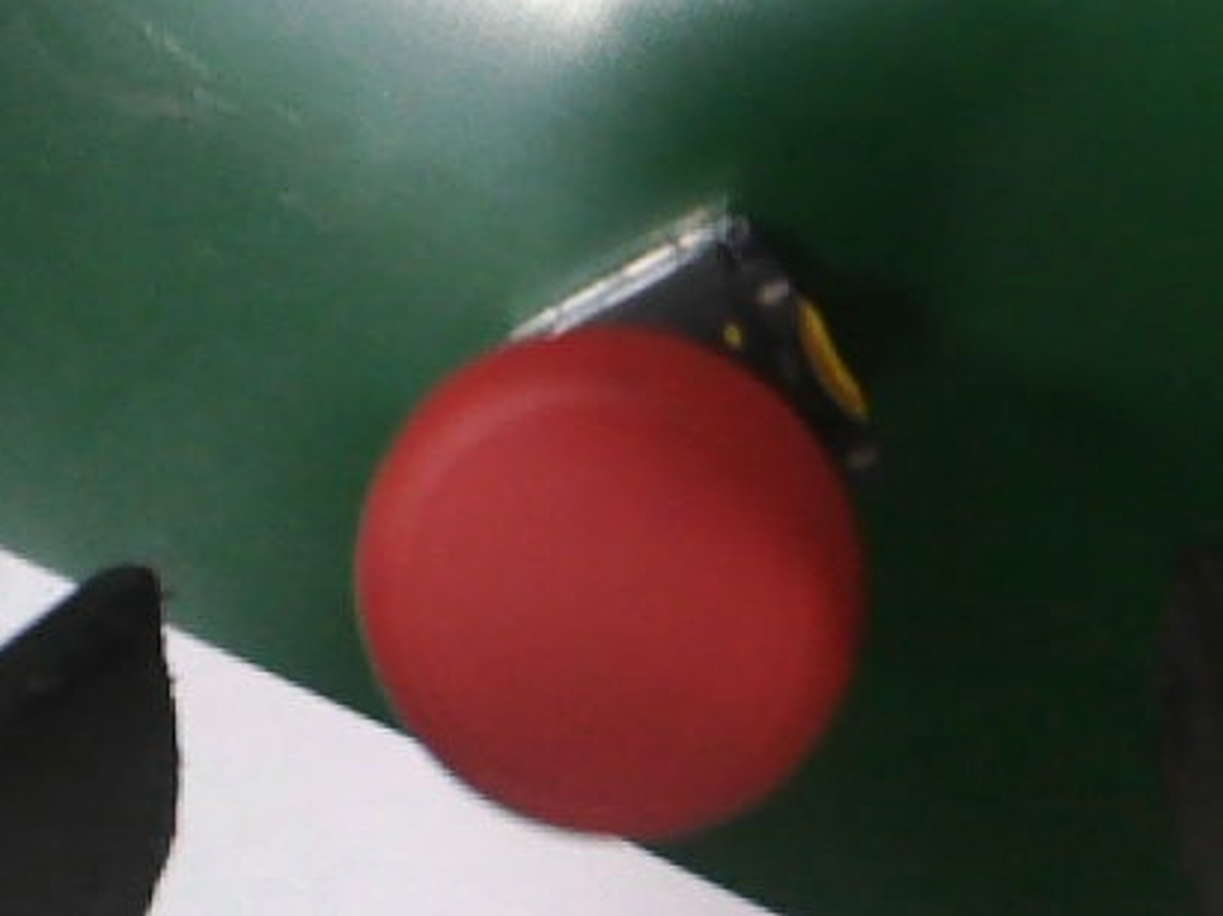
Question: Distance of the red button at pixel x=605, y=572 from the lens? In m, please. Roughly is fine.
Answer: I'd say 0.12m.

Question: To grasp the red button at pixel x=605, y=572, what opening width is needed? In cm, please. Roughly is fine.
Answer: Somewhere near 4cm.

